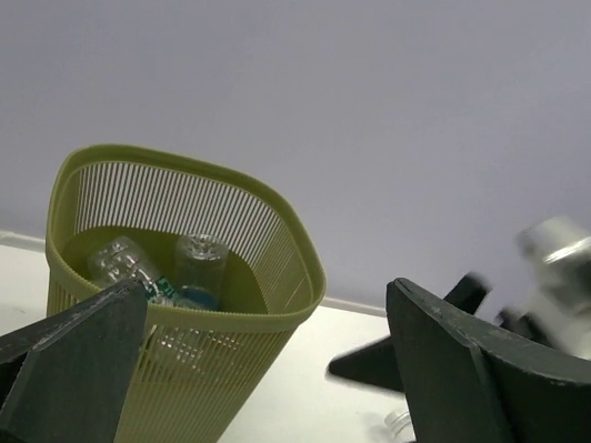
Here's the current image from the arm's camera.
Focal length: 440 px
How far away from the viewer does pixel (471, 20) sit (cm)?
Somewhere near 65.5 cm.
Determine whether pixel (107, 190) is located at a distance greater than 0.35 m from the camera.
Yep
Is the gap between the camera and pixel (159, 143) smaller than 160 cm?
Yep
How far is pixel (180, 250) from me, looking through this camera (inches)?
It's 20.5 in away.
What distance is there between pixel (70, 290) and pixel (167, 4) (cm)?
I get 43.4 cm.
